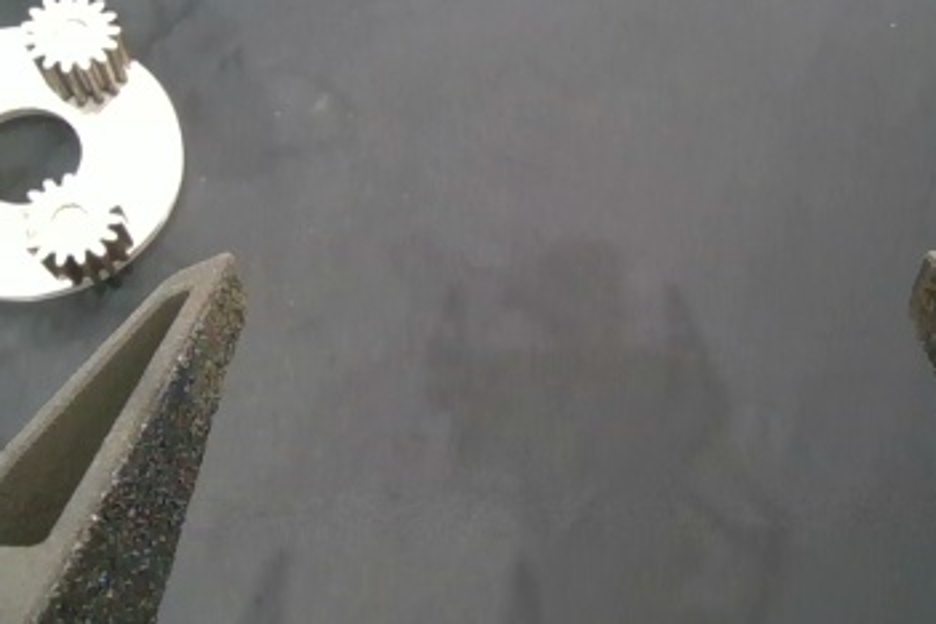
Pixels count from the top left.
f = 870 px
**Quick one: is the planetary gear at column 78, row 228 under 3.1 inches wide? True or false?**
True

